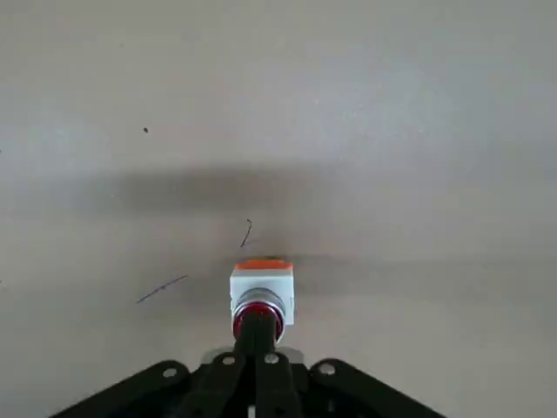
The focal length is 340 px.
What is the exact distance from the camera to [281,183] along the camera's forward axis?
23.0 centimetres

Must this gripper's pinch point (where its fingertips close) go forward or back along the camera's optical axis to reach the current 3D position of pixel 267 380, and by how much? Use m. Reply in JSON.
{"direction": "back", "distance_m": 0.060}

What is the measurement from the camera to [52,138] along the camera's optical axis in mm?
229

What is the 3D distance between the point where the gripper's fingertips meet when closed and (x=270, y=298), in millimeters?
25

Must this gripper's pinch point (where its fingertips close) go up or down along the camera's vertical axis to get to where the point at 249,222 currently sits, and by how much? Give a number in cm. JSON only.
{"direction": "up", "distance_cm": 4.6}

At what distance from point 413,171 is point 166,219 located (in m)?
0.173

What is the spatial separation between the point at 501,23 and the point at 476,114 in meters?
0.057

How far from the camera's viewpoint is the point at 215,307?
0.245 metres

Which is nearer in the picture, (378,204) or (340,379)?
(340,379)

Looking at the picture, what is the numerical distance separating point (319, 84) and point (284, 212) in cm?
8.9

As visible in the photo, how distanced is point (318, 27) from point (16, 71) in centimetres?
20.1

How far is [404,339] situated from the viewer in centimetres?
24.6

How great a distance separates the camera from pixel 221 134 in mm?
226

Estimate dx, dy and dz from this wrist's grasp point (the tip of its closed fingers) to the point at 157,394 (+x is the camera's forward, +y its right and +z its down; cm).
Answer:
(-6.1, -2.6, -0.2)

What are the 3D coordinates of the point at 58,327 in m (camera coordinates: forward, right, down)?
(0.251, -0.166, 0.088)

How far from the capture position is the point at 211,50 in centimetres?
21.8

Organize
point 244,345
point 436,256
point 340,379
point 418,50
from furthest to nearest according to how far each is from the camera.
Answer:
point 436,256
point 418,50
point 244,345
point 340,379

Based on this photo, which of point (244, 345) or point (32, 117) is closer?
point (244, 345)

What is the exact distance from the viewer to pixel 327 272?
240 mm

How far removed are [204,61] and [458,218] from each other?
20.1cm

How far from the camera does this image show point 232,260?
0.786ft

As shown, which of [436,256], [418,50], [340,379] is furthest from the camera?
[436,256]

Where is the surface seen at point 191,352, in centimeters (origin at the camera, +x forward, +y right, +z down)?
(25.1, -6.6, 10.6)

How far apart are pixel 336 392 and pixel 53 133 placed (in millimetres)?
241

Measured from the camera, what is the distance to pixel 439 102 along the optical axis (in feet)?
0.721

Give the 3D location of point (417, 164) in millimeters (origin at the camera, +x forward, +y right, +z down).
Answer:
(226, 93, -31)

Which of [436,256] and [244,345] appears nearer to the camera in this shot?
[244,345]
